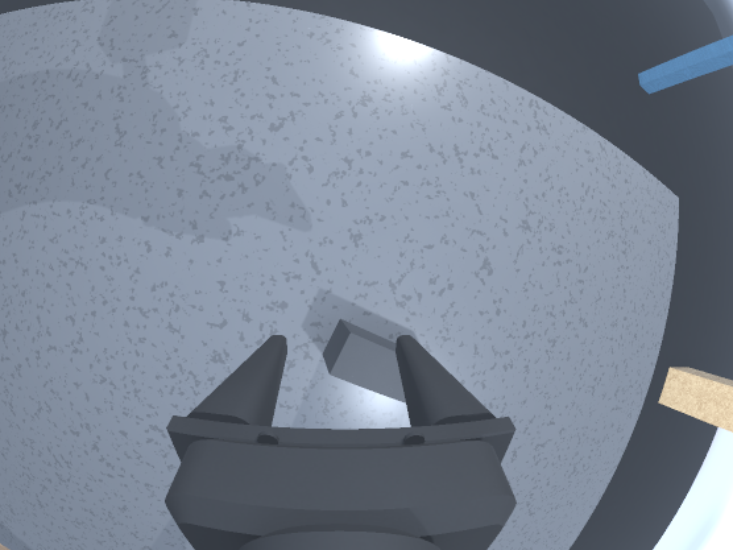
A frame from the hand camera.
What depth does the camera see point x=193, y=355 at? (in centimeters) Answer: Around 20.0 cm.
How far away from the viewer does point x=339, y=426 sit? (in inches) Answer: It's roughly 8.9 in from the lens.
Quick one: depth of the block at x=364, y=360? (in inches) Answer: It's about 7.4 in away.
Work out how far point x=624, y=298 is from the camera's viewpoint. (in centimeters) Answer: It's roughly 29.1 cm from the lens.
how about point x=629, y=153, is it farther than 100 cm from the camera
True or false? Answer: True.
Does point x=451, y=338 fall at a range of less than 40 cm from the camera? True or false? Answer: True.
